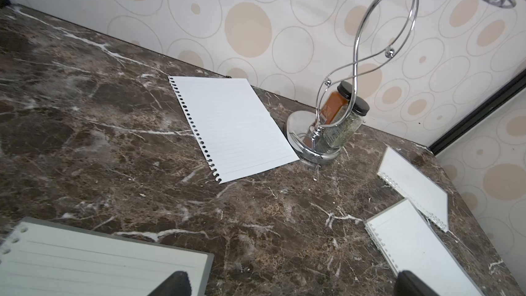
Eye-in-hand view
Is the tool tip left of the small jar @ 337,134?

Yep

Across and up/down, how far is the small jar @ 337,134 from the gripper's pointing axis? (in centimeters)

right 9.9; down 5.5

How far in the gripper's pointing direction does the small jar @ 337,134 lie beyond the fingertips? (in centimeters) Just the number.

35.9

